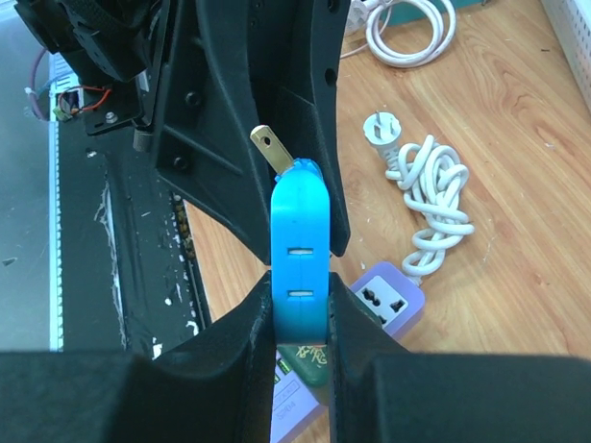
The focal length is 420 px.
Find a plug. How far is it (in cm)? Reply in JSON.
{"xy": [382, 125], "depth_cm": 37.8}
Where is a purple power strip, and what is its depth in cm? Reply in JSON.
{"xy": [298, 407], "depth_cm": 27.7}
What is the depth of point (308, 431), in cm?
29.6
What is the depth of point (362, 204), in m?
0.391
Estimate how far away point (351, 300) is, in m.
0.116
